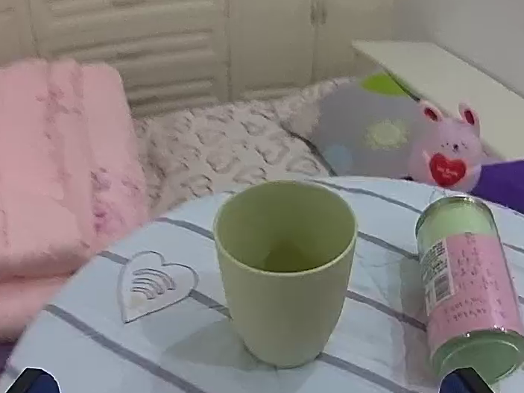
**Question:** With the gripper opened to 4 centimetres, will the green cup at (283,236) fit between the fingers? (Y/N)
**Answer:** N

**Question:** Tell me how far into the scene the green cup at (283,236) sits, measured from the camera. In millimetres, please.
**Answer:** Depth: 289 millimetres.

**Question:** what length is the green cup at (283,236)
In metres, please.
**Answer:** close to 0.113 metres

